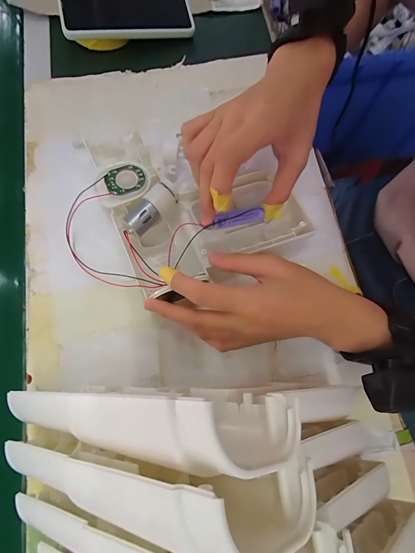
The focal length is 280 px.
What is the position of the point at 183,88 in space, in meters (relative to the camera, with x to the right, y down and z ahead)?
(-0.032, -0.240, 0.371)

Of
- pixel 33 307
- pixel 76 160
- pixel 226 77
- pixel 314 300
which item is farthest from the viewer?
pixel 226 77

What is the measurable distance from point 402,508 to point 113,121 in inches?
18.30

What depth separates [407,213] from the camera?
370 millimetres

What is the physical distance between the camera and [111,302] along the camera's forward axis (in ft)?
0.909

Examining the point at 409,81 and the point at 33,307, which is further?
the point at 409,81

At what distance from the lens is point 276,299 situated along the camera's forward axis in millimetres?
212

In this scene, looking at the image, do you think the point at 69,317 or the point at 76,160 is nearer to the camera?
the point at 69,317

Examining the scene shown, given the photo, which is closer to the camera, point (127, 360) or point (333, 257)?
point (127, 360)

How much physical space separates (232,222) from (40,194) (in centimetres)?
22.7

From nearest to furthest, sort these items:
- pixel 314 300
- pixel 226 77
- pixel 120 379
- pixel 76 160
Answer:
pixel 314 300 < pixel 120 379 < pixel 76 160 < pixel 226 77

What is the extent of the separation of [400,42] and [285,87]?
0.518 meters

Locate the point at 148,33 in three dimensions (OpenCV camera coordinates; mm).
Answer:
(-77, -312, 376)

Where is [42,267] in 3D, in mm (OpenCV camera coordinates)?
(-173, -8, 286)

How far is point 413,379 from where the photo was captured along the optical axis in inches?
7.77

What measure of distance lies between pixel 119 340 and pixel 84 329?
0.117 ft

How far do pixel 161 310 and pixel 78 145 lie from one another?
0.777 feet

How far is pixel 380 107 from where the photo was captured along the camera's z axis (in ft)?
1.735

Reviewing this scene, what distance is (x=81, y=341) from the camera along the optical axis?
262 mm

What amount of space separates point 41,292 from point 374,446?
34.9 centimetres

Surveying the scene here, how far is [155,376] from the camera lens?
25.6cm

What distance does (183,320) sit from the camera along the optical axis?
22.4 centimetres

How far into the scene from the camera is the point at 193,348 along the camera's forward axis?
26.9 cm
